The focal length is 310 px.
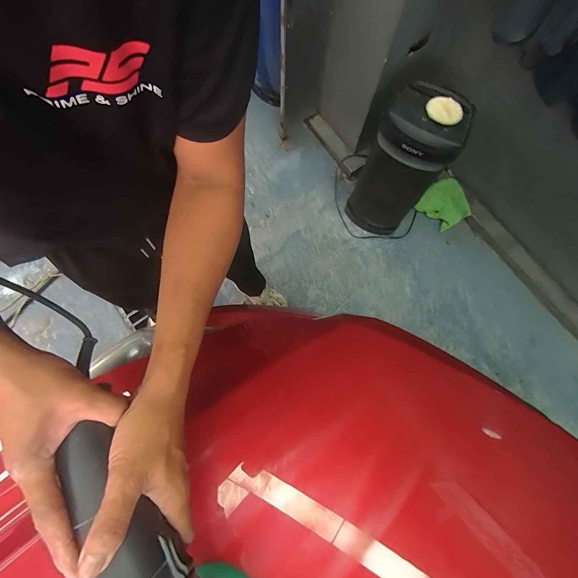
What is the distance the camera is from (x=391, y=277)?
5.136ft

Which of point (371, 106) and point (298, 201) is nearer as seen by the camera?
point (371, 106)

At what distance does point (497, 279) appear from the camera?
4.949ft

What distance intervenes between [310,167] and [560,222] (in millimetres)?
1152

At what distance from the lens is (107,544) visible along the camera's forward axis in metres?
0.214

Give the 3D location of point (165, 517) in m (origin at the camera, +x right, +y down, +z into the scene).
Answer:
(-0.105, 0.195, 0.262)

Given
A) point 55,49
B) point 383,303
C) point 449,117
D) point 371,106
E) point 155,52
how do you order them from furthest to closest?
1. point 383,303
2. point 371,106
3. point 449,117
4. point 155,52
5. point 55,49

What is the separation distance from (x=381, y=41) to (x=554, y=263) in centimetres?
119.6

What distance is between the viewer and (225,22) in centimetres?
20.7

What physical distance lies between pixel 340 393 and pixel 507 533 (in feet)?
1.627

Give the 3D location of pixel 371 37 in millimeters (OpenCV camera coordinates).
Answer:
(300, -915, 1112)

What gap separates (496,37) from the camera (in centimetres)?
86.0

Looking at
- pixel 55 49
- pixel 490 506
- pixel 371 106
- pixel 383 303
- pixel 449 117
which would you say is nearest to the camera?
pixel 55 49

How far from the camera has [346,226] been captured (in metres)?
1.631

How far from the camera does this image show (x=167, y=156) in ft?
1.035

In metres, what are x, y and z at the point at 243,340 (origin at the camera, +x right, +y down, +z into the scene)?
(-0.111, 0.128, 0.757)

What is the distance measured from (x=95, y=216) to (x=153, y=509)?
1.068 ft

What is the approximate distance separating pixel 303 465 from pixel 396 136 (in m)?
1.074

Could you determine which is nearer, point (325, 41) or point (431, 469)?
point (431, 469)

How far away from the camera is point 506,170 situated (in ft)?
4.403

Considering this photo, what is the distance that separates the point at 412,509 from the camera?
0.815 meters

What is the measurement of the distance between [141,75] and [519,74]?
3.579 ft
